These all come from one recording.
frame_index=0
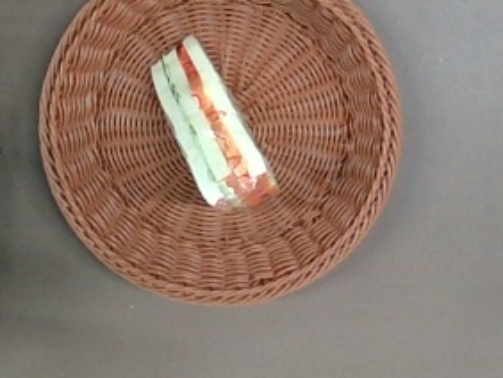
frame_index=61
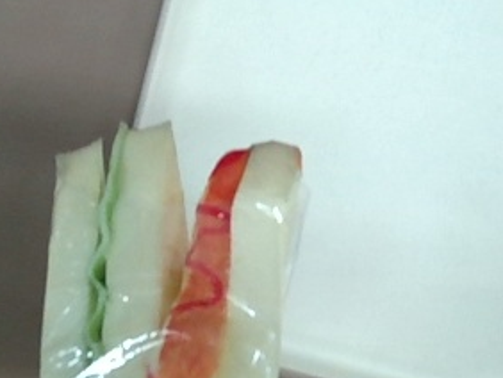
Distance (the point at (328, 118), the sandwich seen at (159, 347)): 25.7 cm
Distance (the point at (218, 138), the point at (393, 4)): 11.3 cm
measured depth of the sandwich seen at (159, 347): 12.3 cm
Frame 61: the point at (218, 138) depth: 36.8 cm
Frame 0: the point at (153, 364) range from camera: 65.7 cm
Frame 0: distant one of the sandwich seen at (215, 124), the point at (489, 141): the point at (489, 141)
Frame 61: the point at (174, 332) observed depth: 12.4 cm
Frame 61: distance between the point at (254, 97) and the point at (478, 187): 13.1 cm
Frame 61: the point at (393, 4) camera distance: 35.1 cm
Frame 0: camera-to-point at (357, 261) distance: 63.5 cm
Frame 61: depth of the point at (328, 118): 36.5 cm
